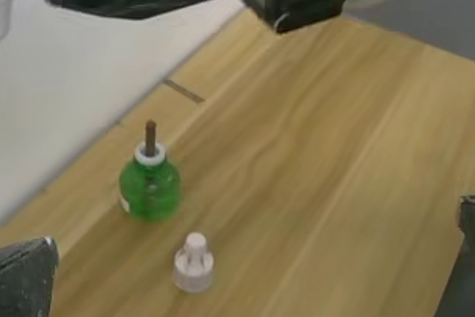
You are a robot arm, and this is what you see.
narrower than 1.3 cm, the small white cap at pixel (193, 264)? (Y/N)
N

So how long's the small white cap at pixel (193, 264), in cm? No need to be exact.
4 cm

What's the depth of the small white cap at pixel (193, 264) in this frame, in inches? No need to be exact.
15 in

